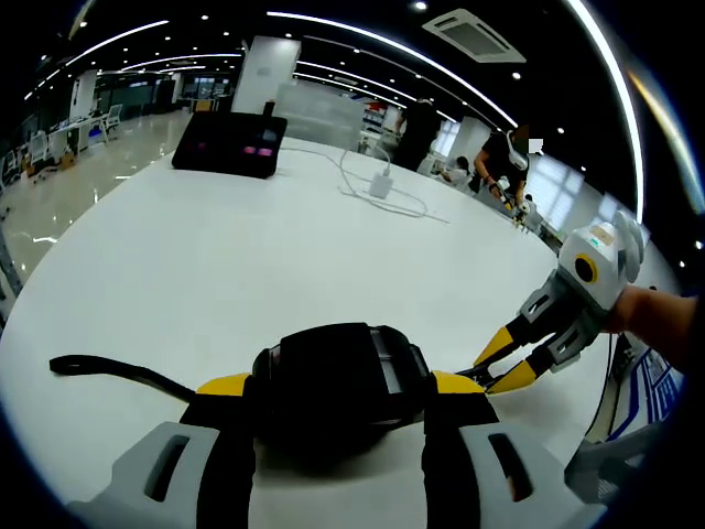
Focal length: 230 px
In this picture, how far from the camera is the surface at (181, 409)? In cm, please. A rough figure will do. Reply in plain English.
From the viewpoint of this photo, the surface at (181, 409) is 10cm away.
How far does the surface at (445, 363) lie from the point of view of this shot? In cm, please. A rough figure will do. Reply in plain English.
The surface at (445, 363) appears at a camera distance of 20cm.
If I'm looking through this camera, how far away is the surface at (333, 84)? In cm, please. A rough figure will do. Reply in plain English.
In this image, the depth of the surface at (333, 84) is roughly 468cm.
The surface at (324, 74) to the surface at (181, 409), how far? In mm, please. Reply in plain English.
As the crow flies, the surface at (324, 74) to the surface at (181, 409) is 6554mm.
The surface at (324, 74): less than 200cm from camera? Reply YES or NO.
NO
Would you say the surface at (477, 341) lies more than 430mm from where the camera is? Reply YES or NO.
NO
